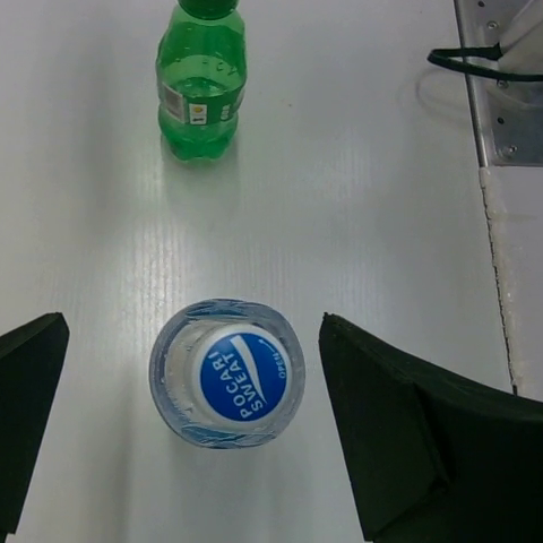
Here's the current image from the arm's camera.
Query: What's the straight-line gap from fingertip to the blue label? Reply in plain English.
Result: Estimated at 32 mm.
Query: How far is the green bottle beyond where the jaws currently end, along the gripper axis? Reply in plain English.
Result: Approx. 173 mm.
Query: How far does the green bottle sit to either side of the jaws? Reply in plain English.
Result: From here, 3 mm to the right.
